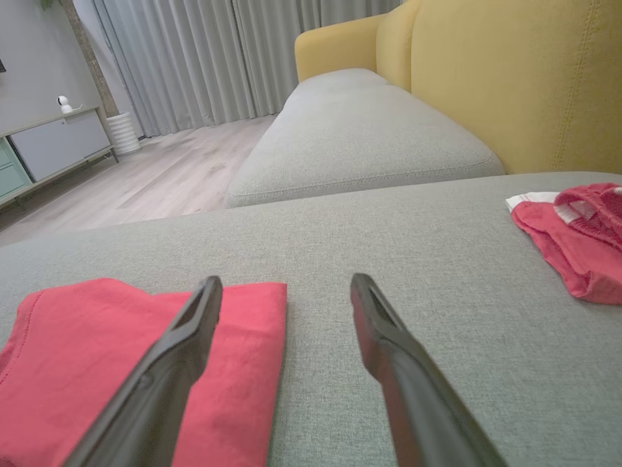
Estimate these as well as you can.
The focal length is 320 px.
Order the spot at (434, 276) and the garment located at (86, 363) by distance to the camera: which is closest? Answer in JSON.
Answer: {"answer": "garment located at (86, 363)"}
Camera distance of the spot at (597, 277) in centimetres? A rough figure will do. Answer in JSON.
Answer: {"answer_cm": 21}
Depth-wise, which is further back, the spot at (208, 189) or the spot at (246, 290)? Answer in JSON.
Answer: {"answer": "spot at (208, 189)"}
how far apart the garment located at (86, 363) and the spot at (522, 335)
(Unit: centimetres) A rough figure will do. Answer in JSON.
Answer: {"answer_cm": 28}
Estimate how far from the lens the spot at (610, 375) is. (Unit: centimetres) A rough figure will do. Answer in JSON.
Answer: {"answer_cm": 18}
Give me the range from the camera to the spot at (522, 335). (Unit: centimetres) A rough figure will do. Answer in JSON.
Answer: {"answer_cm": 21}
